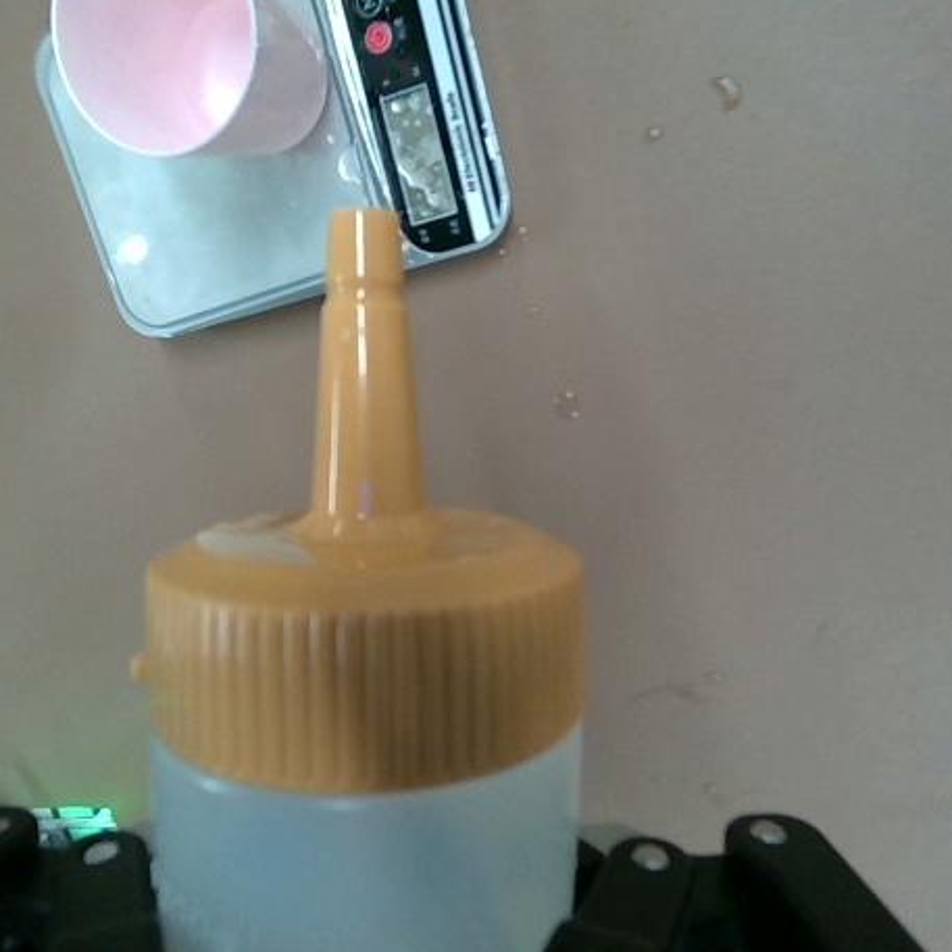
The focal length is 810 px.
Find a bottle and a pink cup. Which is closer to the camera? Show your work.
Bottle: at (359, 663), depth ≈ 7.3 cm
Pink cup: at (180, 65), depth ≈ 32.1 cm
Depths: 7.3 < 32.1
Answer: bottle
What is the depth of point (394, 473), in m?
0.256
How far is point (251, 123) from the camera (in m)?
0.281
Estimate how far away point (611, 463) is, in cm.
38.6
